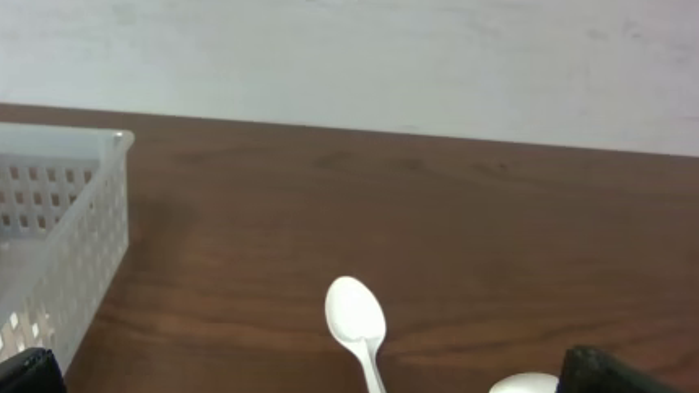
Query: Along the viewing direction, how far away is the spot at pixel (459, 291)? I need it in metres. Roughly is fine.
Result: 0.39 metres
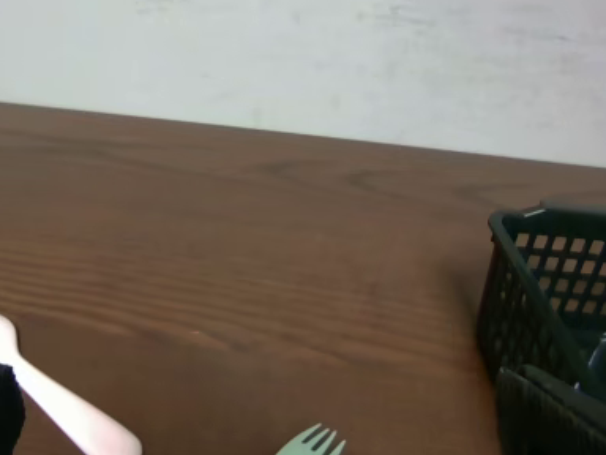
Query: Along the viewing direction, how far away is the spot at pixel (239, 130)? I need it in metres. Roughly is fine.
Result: 0.61 metres
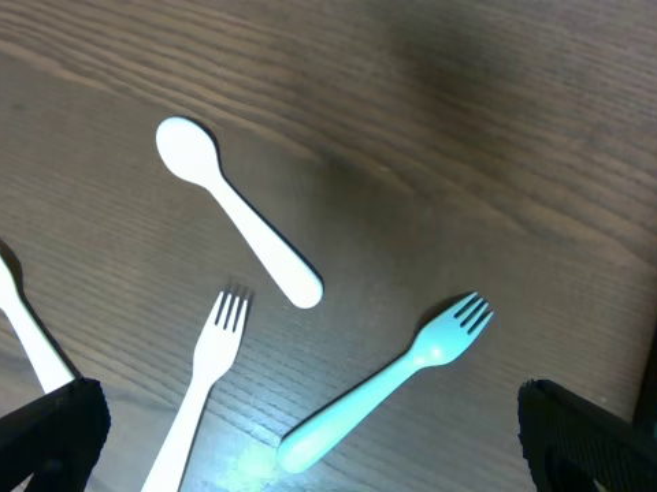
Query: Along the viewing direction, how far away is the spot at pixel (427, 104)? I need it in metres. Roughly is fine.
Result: 0.30 metres
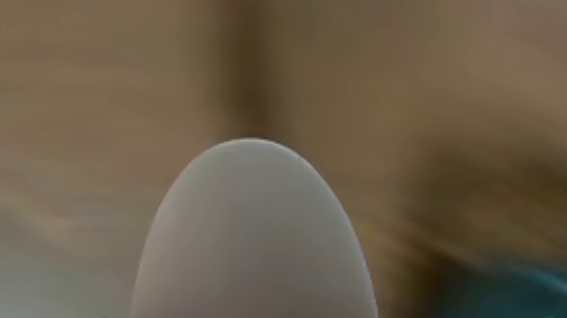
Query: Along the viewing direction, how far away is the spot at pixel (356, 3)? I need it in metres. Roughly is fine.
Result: 0.37 metres
